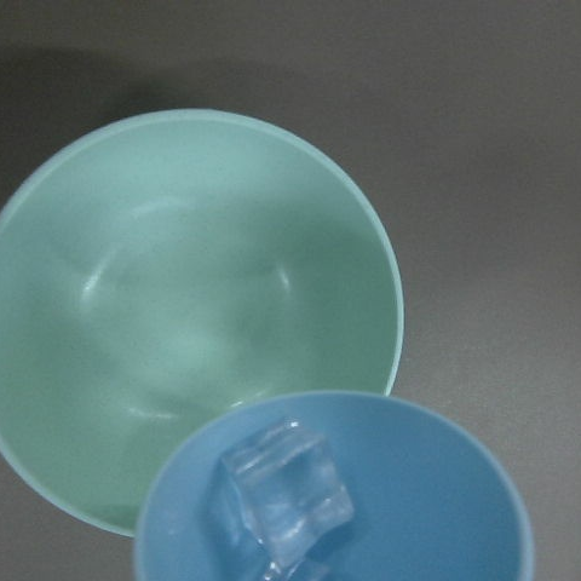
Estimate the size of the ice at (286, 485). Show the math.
True size ≈ 3.7 cm
Edge pixels: (259, 431), (315, 542)
Size in pixels = sqrt((315 - 259)^2 + (542 - 431)^2) = 124 px
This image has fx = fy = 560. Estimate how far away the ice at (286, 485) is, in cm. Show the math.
Depth = focal length * true size / size in pixels = 560 * 3.7 / 124 = 16.7 cm
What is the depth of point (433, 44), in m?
0.242
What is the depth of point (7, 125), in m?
0.197
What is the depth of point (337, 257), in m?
0.207
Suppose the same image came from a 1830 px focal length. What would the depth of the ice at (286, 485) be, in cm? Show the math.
Depth = focal length * true size / size in pixels = 1830 * 3.7 / 124 = 54.6 cm
